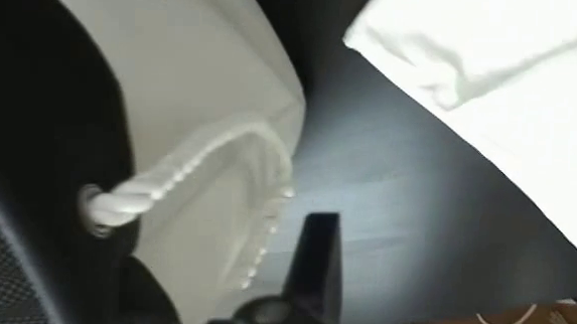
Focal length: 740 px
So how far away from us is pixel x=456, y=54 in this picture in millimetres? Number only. 649
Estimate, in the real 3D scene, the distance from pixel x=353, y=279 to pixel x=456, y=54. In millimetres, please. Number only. 265
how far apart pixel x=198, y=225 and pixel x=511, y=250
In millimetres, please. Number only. 376
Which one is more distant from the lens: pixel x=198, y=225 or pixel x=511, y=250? pixel x=511, y=250
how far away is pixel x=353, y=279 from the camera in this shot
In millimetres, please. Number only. 772
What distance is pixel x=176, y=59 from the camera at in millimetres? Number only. 464
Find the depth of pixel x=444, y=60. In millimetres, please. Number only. 650
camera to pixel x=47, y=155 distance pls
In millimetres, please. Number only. 300
